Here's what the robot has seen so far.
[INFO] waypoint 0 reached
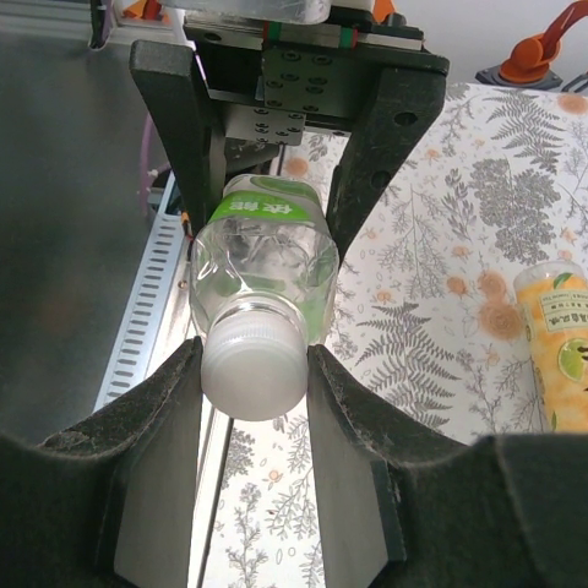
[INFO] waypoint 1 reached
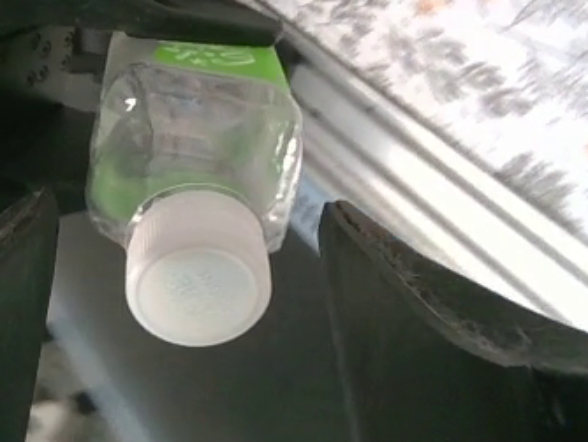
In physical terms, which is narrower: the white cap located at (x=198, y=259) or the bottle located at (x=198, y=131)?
the white cap
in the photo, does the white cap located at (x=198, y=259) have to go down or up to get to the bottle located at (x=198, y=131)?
up
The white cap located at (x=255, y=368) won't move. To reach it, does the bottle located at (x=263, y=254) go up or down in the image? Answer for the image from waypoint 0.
down
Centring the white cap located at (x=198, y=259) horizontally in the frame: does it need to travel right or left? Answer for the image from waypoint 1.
right
